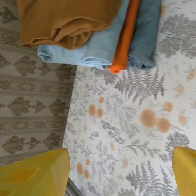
Q: What's the left-right and up-down distance between where the gripper is pointing and the thin orange cloth at 126,34?
A: 1.7 cm right, 2.9 cm up.
Q: What's the left-right and up-down distance between where the gripper is pointing and the trousers at 65,12?
A: 9.7 cm left, 7.0 cm up.
Q: What's the left-right and up-down distance between where the gripper is pointing and the light blue garment at 100,47?
A: 3.3 cm left, 1.1 cm up.
Q: How far away along the pointing direction is the trousers at 65,12 from the gripper fingertips?
A: About 27.3 cm.
Q: Along the line the hand is pointing, how far ahead of the fingertips does the light blue garment at 100,47 lie?
A: About 24.8 cm.
